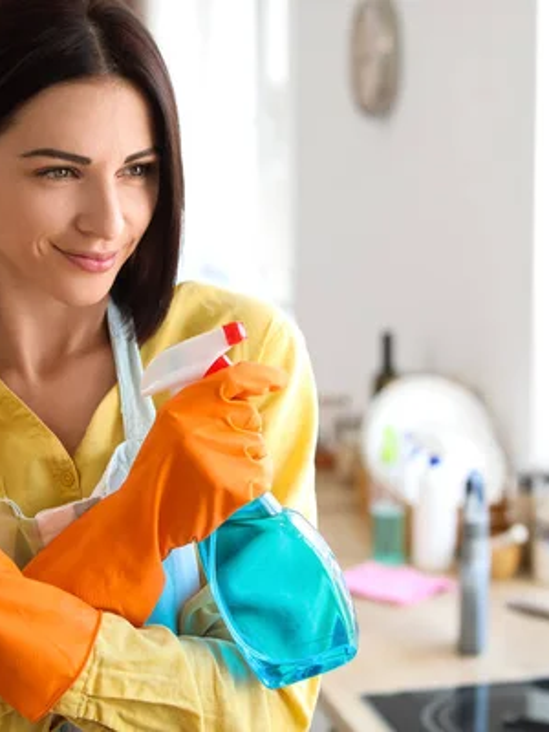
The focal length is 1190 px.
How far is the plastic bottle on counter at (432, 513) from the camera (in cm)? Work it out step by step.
Edge pixels: (440, 456), (429, 571)
Real span ≈ 19.2 cm
Span in pixels = √((440 − 429)² + (571 − 456)²) = 116 px
Distance from the camera = focal length × real span ÷ span in pixels = 1190 × 19.2 ÷ 116 = 197.0 cm
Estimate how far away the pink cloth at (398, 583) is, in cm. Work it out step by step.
Edge pixels: (345, 571), (454, 587)
Real span ≈ 17.7 cm
Span in pixels = √((454 − 345)² + (587 − 571)²) = 110 px
Distance from the camera = focal length × real span ÷ span in pixels = 1190 × 17.7 ÷ 110 = 191.5 cm
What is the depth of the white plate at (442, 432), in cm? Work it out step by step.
Edge pixels: (361, 448), (503, 449)
Real span ≈ 26.5 cm
Span in pixels = √((503 − 361)² + (449 − 448)²) = 142 px
Distance from the camera = focal length × real span ÷ span in pixels = 1190 × 26.5 ÷ 142 = 222.1 cm
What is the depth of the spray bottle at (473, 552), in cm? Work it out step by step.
Edge pixels: (476, 470), (473, 656)
Real span ≈ 25.2 cm
Span in pixels = √((476 − 473)² + (656 − 470)²) = 186 px
Distance from the camera = focal length × real span ÷ span in pixels = 1190 × 25.2 ÷ 186 = 161.2 cm
